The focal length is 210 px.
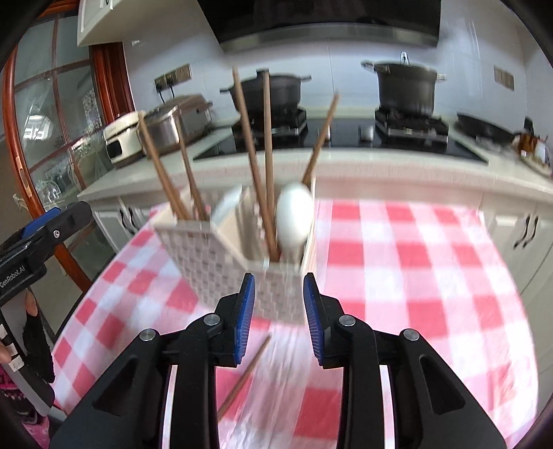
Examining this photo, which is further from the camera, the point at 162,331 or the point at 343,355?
the point at 162,331

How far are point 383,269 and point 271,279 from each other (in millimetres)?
184

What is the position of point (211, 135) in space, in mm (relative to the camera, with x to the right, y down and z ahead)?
(-284, -399, 823)

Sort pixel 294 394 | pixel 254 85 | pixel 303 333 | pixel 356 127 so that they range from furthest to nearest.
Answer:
pixel 356 127 > pixel 254 85 > pixel 303 333 > pixel 294 394

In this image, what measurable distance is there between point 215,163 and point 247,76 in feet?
2.073

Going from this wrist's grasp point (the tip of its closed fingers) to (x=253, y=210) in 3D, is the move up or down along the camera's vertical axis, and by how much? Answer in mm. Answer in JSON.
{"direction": "up", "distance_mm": 56}

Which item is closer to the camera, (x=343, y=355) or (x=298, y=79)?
(x=343, y=355)

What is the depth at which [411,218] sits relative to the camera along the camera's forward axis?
0.354 metres

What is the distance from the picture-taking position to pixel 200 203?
23.8cm

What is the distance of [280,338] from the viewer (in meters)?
0.222

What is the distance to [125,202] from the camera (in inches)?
25.07

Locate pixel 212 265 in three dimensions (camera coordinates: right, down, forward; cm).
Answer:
(-6.2, 3.5, 19.4)

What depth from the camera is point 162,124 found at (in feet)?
2.068

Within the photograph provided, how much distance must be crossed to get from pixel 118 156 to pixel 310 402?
1.113 metres

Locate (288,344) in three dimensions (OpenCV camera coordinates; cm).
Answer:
(1.1, 13.0, 21.5)

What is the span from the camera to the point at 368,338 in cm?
6.4

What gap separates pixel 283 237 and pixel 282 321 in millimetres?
107

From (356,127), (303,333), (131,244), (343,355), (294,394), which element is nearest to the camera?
(343,355)

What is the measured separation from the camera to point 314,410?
148 millimetres

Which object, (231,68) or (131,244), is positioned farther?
(231,68)

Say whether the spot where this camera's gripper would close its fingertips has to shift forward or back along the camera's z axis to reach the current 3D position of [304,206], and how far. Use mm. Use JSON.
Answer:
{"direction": "forward", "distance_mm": 58}

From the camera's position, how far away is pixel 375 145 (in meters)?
0.429

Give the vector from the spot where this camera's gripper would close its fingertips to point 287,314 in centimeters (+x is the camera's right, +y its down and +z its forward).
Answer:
(0.9, 5.6, 8.8)

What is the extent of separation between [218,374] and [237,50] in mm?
1048

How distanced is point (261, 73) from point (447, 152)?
588 mm

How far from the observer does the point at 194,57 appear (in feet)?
2.453

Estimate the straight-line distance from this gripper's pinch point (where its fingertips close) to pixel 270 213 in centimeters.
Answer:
8.1
